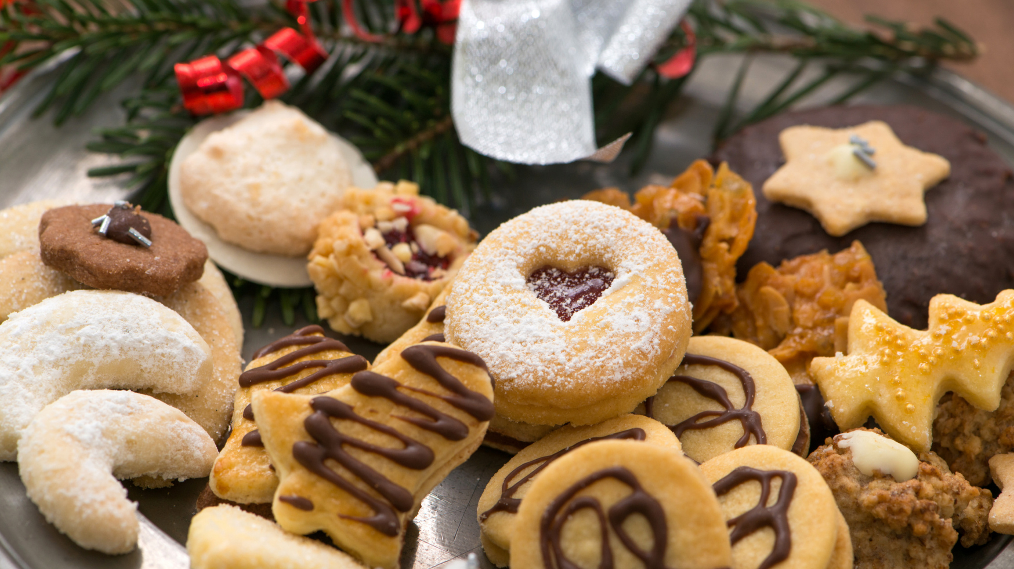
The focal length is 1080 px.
width across the coconut macaroon located at [267, 179] = 41 millimeters
the dark chocolate cookie located at [120, 256] measured length = 35 millimeters
the star-shaped cookie located at [854, 175] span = 44 millimeters
